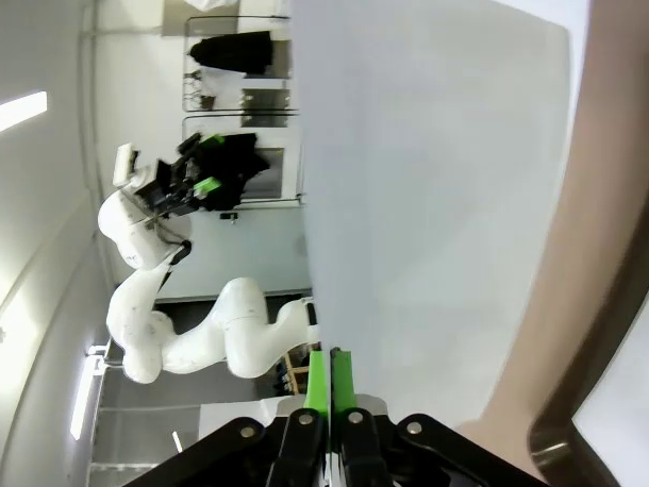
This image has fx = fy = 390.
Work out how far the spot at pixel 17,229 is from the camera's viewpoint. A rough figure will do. About 7 feet.
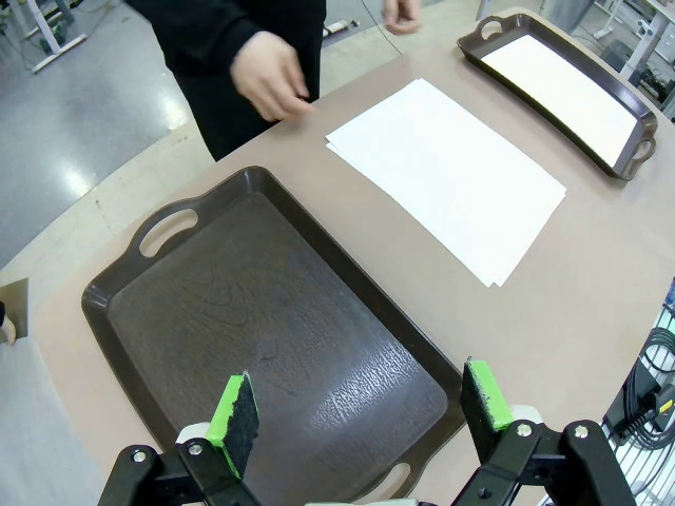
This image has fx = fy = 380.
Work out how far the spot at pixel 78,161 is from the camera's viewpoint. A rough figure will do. About 5 feet.
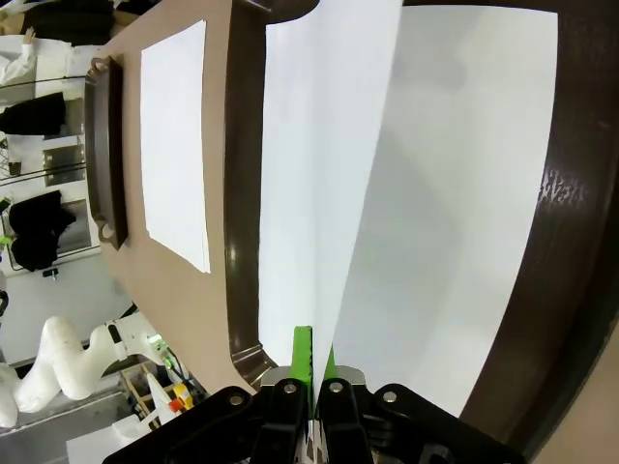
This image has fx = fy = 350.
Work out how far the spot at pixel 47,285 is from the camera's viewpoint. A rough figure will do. About 11 feet.
